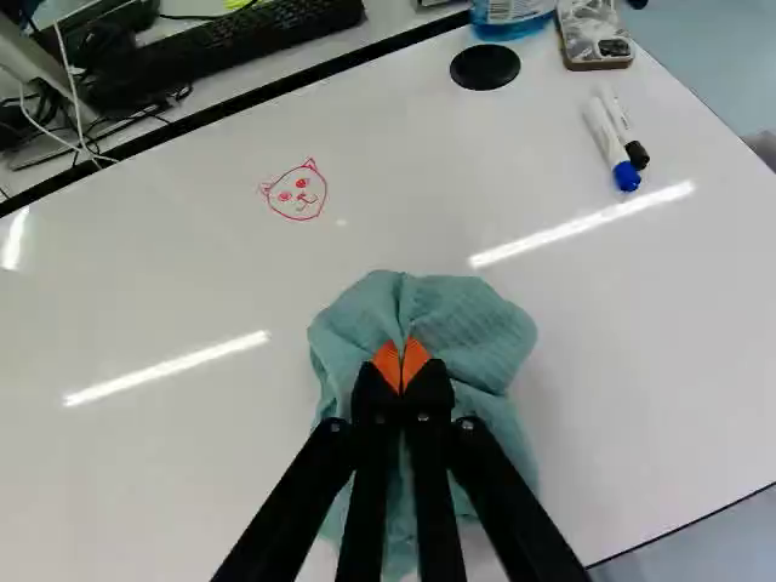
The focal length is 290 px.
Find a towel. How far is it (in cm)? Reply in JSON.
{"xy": [467, 325], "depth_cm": 19.0}
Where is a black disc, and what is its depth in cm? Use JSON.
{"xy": [485, 68], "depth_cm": 37.4}
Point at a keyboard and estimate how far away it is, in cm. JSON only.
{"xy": [226, 50], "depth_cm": 42.2}
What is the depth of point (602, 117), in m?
0.308
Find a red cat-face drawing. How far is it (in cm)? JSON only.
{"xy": [295, 192], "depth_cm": 35.0}
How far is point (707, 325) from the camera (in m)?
0.239
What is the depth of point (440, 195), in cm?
32.0
